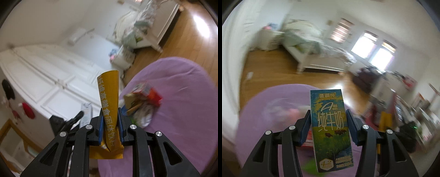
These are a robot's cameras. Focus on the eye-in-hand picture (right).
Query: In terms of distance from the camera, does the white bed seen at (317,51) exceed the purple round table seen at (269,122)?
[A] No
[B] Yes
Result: [B]
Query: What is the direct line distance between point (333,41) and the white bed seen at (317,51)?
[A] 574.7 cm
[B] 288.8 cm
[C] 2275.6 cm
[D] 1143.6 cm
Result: [B]
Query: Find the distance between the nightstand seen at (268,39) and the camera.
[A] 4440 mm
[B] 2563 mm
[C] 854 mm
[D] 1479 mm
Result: [D]
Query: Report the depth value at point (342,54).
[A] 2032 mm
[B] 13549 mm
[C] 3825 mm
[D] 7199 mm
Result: [A]
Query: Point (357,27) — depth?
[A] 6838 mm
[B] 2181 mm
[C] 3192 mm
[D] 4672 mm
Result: [C]
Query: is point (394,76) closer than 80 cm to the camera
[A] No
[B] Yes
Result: [A]
